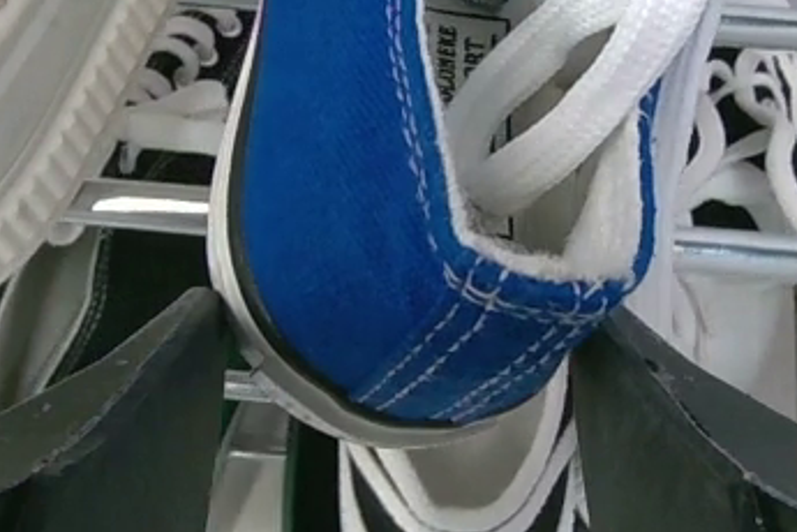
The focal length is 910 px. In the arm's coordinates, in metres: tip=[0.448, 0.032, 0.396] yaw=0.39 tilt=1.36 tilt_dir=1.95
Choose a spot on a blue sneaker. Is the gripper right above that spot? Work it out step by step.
Blue sneaker: pixel (433, 216)
Where the gripper would land: (402, 311)
Gap right in the image ≈ 0.003 m
Gap up in the image ≈ -0.006 m (as if seen from straight overhead; perspective puts the point's pixel above the landing spot)
Image right, in the arm's axes = (cos(yaw), sin(yaw)) = (cos(0.39), sin(0.39)) = (0.925, 0.380)
Image up, in the arm's axes = (-sin(yaw), cos(yaw)) = (-0.380, 0.925)
Move = gap right × image right + gap up × image up = 0.003 × (0.925, 0.380) + (-0.006) × (-0.380, 0.925) = (0.005, -0.004) m
New position = tip + move = (0.448, 0.032) + (0.005, -0.004) = (0.453, 0.028) m
Length of the move = √(0.005² + (-0.004)²) = 0.006 m
Lined up (within 0.02 m)? 0.006 < 0.02, so yes
